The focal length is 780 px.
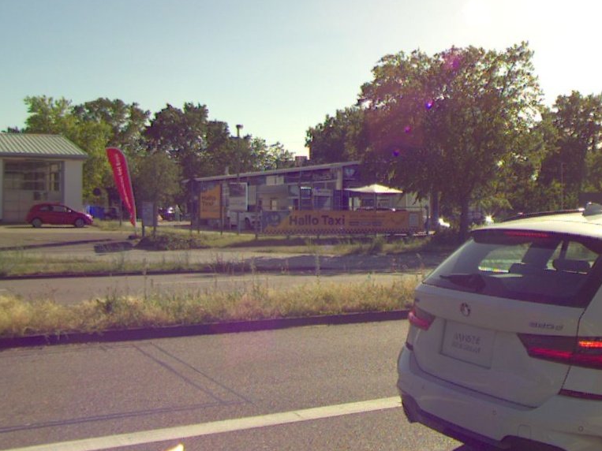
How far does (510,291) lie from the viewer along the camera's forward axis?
3646mm

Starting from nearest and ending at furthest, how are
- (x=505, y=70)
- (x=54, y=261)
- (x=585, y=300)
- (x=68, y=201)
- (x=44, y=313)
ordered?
(x=585, y=300), (x=44, y=313), (x=54, y=261), (x=505, y=70), (x=68, y=201)

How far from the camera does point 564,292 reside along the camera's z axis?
11.1 ft

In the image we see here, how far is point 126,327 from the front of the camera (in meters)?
8.63

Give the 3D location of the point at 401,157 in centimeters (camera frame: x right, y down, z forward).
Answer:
(399, -258, 3023)

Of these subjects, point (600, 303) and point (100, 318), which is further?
point (100, 318)

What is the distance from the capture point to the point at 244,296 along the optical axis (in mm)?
9740

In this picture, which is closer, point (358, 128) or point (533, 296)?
point (533, 296)

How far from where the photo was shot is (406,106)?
31.9 meters

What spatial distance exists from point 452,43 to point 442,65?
1.00 meters

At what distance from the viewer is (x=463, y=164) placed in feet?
102

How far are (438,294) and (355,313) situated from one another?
19.6ft

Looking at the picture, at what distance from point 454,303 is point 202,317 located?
5546 mm

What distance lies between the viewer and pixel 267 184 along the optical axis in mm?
52189

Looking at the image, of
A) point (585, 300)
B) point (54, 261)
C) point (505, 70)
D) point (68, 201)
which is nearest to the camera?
point (585, 300)

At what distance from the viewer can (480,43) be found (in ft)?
106

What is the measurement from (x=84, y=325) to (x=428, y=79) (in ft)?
76.8

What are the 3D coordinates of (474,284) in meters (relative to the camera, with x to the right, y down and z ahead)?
(0.87, 0.28, 3.82)

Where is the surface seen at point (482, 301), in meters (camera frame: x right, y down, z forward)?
(0.86, 0.34, 3.64)

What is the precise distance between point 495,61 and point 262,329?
995 inches

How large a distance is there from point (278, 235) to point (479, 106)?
35.2 ft

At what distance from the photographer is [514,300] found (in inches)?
138

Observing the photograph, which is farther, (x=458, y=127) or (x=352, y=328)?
(x=458, y=127)
